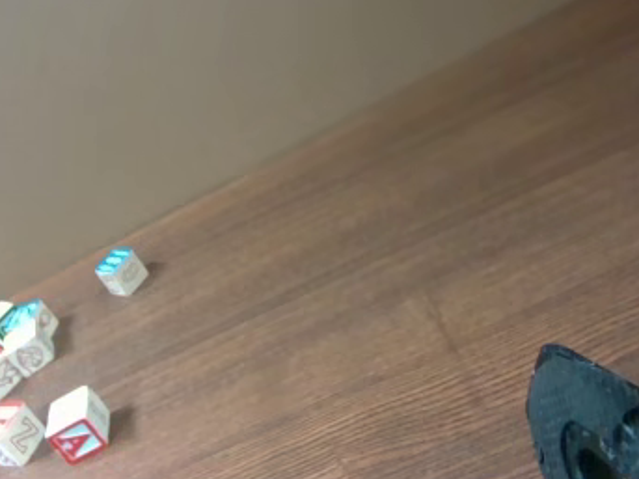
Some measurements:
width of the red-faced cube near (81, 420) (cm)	3.9
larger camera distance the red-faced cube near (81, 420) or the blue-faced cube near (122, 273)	blue-faced cube
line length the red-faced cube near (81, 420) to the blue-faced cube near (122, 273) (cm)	17.4
